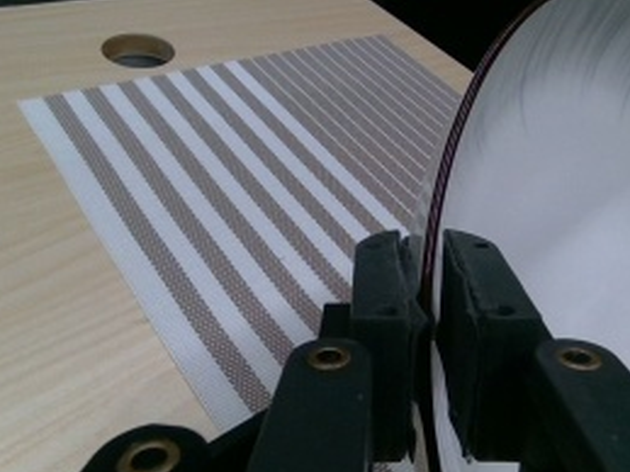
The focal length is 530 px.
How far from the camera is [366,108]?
1.311ft

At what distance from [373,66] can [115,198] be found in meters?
0.25

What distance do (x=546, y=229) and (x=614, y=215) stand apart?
2.9cm

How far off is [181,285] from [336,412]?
0.706ft

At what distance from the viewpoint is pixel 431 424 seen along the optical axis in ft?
0.27

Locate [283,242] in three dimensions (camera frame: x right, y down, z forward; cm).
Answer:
(-1.6, 0.4, 29.4)

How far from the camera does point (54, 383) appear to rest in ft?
0.74

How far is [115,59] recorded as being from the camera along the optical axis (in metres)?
0.41

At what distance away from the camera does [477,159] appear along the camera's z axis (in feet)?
0.43

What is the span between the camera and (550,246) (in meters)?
0.15

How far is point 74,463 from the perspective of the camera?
0.669 feet

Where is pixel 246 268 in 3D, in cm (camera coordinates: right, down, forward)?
(-3.4, 1.7, 27.8)

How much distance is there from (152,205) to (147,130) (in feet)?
0.22

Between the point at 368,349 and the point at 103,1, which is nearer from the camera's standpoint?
the point at 368,349

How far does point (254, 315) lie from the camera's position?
0.849 feet

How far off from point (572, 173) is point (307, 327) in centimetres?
14.6

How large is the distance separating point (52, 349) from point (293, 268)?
0.373ft

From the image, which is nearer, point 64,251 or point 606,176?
point 606,176

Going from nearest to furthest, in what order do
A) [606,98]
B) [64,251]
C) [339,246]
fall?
[606,98], [64,251], [339,246]

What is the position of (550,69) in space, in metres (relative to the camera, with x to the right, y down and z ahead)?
(0.061, -0.043, 0.132)

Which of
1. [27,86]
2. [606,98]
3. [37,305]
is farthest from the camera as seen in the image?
[27,86]

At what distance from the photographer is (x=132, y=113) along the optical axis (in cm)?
35.3

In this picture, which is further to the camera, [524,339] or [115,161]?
[115,161]
